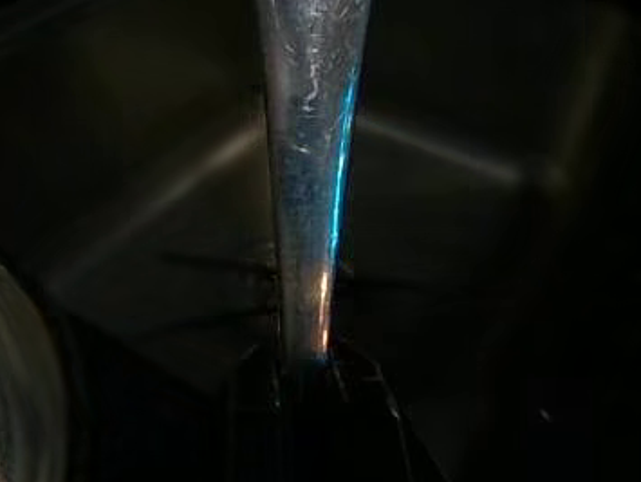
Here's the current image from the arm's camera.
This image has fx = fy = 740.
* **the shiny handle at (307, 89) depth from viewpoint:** 8 centimetres
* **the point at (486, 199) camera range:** 66 centimetres
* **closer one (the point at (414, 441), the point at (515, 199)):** The point at (414, 441)
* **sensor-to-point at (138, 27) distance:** 54 centimetres
